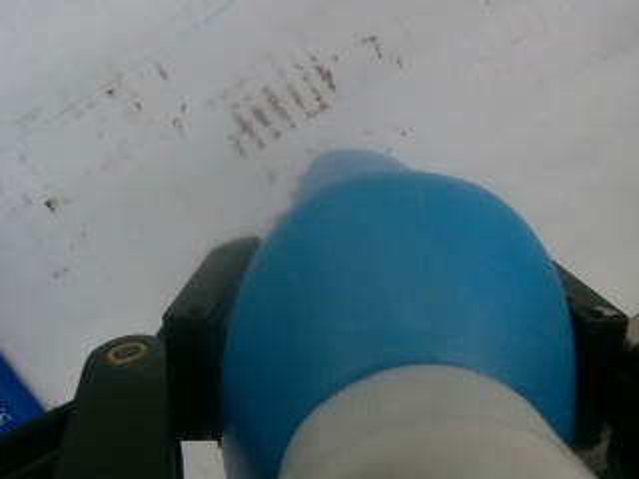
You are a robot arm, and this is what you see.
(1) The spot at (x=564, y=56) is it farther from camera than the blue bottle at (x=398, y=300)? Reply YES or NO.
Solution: YES
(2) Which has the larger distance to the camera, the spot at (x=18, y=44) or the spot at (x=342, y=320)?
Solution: the spot at (x=18, y=44)
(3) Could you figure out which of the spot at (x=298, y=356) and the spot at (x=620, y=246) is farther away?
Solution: the spot at (x=620, y=246)
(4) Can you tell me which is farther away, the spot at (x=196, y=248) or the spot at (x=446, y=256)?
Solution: the spot at (x=196, y=248)
